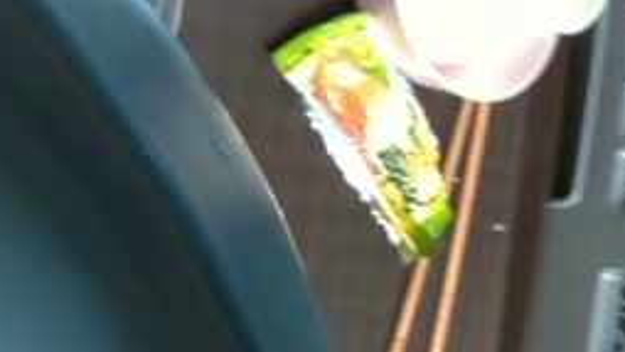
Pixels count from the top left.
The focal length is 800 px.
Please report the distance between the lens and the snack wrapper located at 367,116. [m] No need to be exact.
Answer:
0.41 m
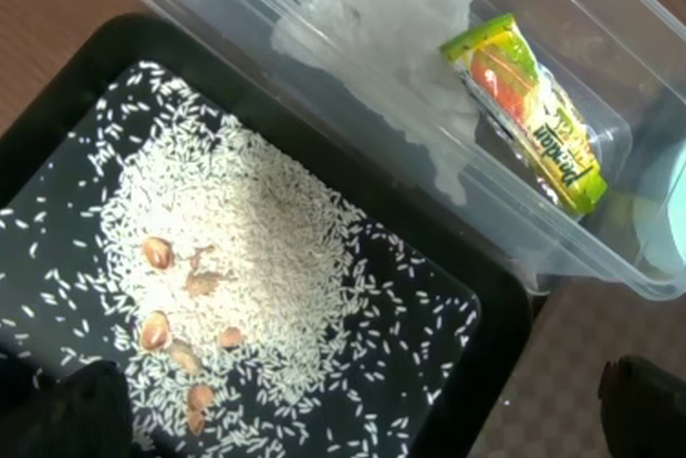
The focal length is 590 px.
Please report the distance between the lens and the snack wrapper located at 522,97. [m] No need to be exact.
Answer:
0.36 m
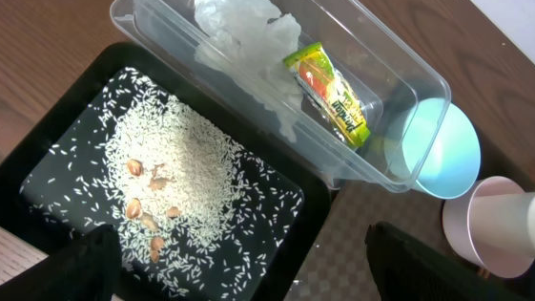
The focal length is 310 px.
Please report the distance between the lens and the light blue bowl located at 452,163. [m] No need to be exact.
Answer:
0.40 m
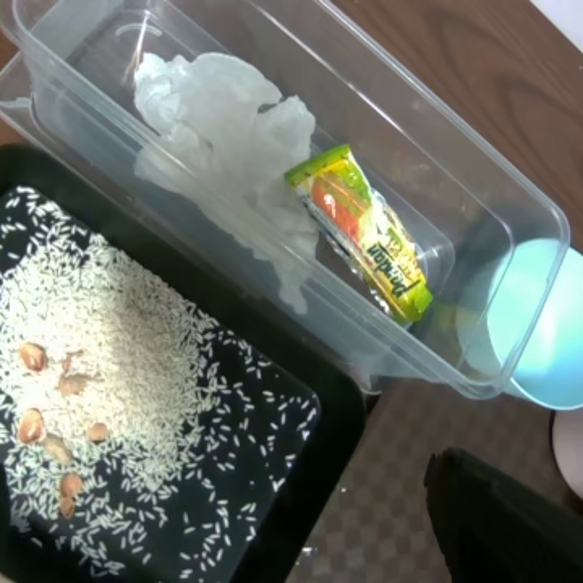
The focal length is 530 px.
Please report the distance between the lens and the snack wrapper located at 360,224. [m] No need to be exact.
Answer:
0.36 m
